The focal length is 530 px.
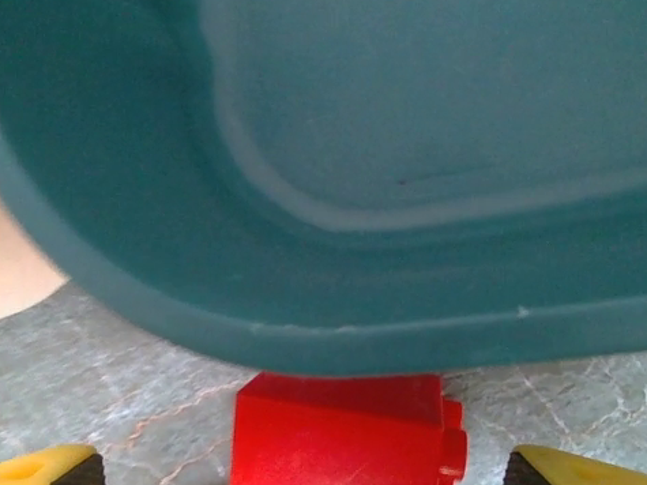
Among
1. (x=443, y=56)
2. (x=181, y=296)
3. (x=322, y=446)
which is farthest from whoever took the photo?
(x=443, y=56)

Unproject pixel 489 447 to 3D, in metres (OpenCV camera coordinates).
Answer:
(0.037, 0.046, 0.119)

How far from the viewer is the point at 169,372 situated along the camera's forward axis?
0.441 feet

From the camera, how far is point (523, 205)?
0.11 meters

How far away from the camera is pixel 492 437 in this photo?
11.9 cm

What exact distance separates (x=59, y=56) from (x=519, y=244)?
3.25 inches

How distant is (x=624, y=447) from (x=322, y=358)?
0.09 meters

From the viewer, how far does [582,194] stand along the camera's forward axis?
11.0cm

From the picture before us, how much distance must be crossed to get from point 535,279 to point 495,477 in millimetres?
75

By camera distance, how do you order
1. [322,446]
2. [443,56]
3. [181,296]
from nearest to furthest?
[181,296] < [322,446] < [443,56]

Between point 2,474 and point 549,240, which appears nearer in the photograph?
point 2,474

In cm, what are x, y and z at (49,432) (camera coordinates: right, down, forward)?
(-7.7, 5.3, 14.3)

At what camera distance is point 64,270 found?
0.06 m

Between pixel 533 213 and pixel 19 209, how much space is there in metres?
0.09

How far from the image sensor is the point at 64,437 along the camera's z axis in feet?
0.47

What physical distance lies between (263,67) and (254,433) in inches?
3.11

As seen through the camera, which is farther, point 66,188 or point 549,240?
point 549,240

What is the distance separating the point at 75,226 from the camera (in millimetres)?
64

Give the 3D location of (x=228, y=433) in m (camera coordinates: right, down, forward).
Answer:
(-0.024, 0.049, 0.132)

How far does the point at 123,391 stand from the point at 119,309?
0.09m

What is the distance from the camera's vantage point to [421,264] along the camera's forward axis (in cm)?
9.3

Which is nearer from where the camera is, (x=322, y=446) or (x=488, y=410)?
(x=322, y=446)

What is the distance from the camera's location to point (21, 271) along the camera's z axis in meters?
0.10
